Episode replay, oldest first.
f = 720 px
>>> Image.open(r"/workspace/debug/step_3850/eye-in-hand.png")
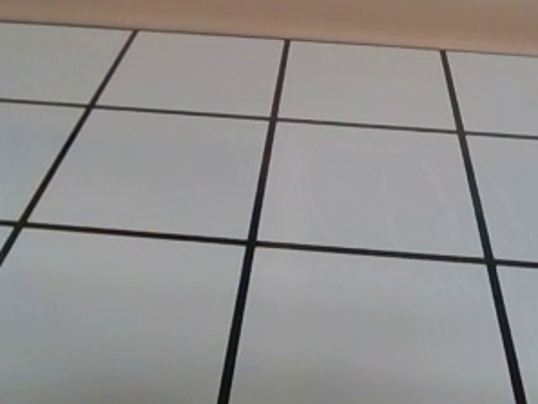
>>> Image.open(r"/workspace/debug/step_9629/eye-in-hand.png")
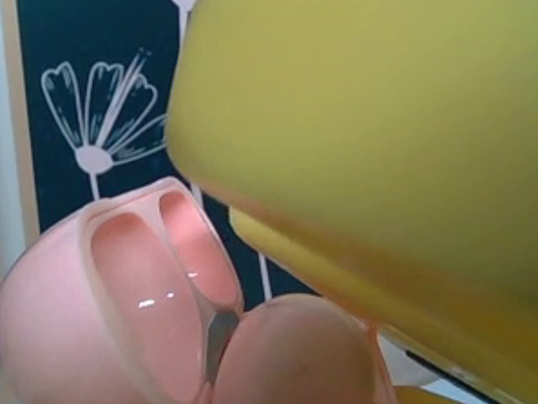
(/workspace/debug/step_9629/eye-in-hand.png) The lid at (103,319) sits 2.4 inches from the camera.
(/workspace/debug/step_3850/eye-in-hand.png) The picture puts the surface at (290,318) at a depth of 10.7 inches.
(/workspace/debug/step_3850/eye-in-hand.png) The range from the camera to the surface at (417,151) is 14.3 inches.
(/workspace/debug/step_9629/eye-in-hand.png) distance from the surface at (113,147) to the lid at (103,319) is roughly 20.2 inches
